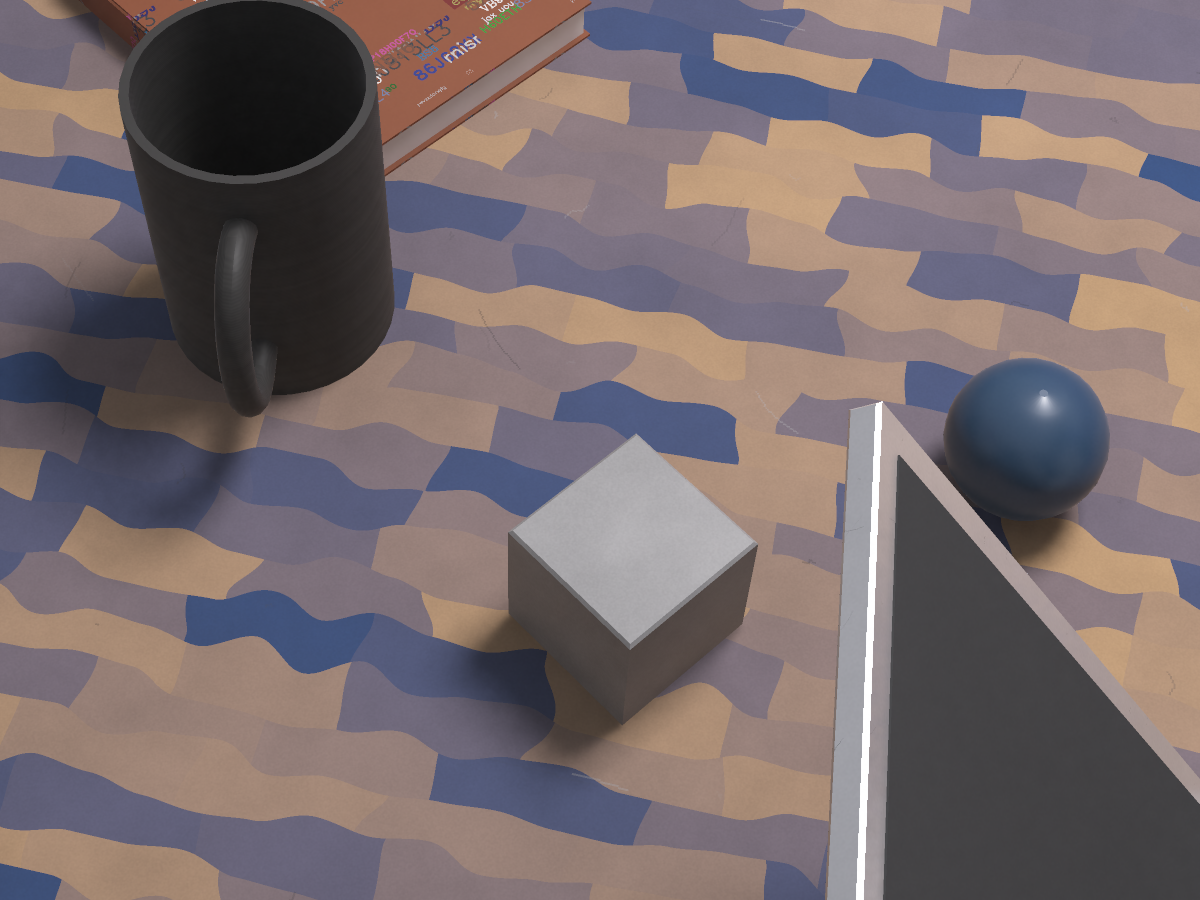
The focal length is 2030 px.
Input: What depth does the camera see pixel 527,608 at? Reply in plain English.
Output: Along the camera's viewing axis, pixel 527,608 is 59.9 cm out.
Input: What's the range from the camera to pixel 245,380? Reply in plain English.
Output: The distance between the lens and pixel 245,380 is 58.6 cm.
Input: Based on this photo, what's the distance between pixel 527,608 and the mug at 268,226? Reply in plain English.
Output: The direct distance between pixel 527,608 and the mug at 268,226 works out to 13.4 cm.
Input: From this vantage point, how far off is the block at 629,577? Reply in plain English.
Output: The camera's distance to the block at 629,577 comes out to 56.6 cm.
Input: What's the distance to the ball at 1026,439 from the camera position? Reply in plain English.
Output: The range from the camera to the ball at 1026,439 is 60.2 cm.
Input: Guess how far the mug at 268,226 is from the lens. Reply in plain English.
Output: The mug at 268,226 is at a depth of 58.5 cm.
